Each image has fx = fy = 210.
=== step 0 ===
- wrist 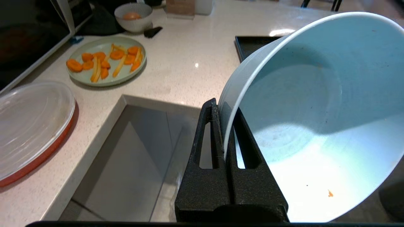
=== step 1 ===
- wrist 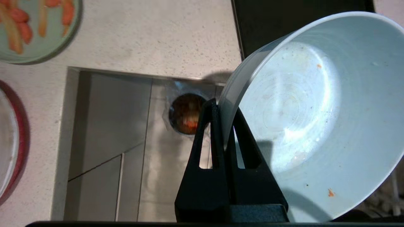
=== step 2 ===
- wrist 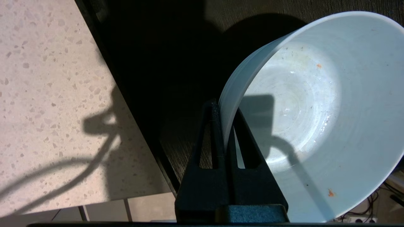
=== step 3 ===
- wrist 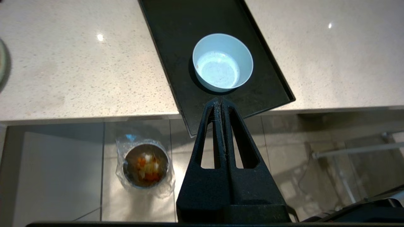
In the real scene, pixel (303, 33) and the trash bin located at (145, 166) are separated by 30.9 in, point to point.
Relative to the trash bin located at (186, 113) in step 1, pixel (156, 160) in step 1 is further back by 9.8 in.
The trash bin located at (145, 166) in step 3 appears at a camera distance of 36.3 in.
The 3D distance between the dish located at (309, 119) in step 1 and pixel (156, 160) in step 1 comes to 43.1 in.
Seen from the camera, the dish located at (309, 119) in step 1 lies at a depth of 6.1 in.
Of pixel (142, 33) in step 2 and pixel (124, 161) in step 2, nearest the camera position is pixel (142, 33) in step 2.
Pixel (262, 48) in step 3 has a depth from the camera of 18.9 in.
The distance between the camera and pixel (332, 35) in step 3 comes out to 21.6 in.
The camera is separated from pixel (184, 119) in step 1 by 36.3 in.
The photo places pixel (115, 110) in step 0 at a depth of 18.4 in.
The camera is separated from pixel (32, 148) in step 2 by 6.4 in.
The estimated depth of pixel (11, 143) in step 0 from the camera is 13.3 in.
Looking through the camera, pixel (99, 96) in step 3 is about 14.9 in away.
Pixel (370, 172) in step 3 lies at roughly 53.6 in from the camera.
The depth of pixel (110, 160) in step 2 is 6.9 in.
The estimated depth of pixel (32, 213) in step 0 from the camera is 12.4 in.
